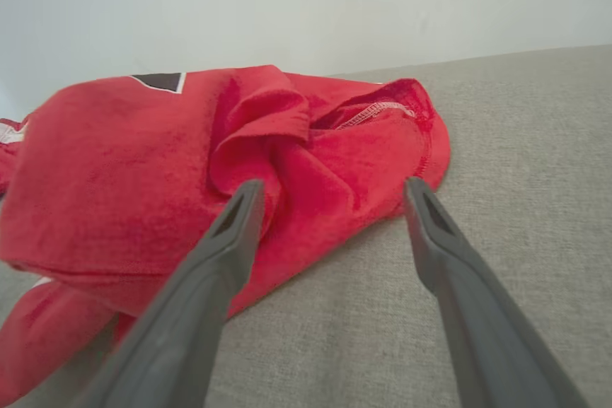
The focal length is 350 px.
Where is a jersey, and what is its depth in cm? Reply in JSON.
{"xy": [189, 182], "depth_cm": 15.2}
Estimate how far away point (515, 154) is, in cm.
21.1
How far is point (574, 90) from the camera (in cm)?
25.4
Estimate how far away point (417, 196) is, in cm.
10.1
